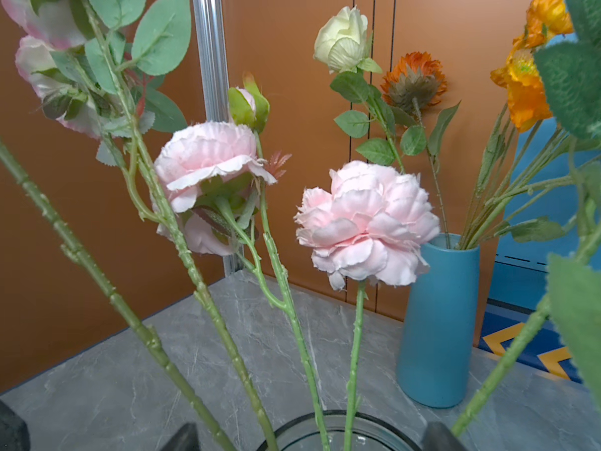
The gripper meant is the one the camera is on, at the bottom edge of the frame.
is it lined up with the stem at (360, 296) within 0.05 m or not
yep

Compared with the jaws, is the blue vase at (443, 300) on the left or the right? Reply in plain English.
Should be right.

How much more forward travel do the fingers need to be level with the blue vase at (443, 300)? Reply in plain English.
Close to 0.281 m.

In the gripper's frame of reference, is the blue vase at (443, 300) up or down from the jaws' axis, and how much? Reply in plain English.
It's 0.155 m down in the gripper's frame.

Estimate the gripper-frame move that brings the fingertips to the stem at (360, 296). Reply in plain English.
Move 0.030 m right, 0.021 m down and 0.096 m forward.

